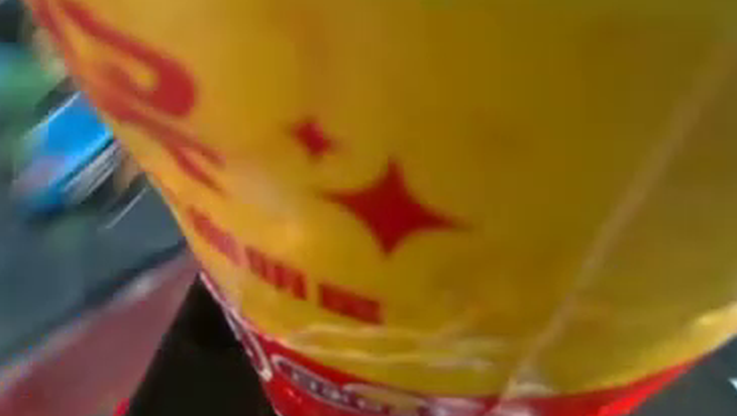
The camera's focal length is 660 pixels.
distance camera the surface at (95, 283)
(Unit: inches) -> Depth: 10.3 in.
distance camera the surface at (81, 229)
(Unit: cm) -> Roughly 27.1 cm from the viewpoint.
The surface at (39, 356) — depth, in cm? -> Depth: 24.7 cm.
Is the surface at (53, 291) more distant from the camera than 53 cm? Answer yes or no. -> no
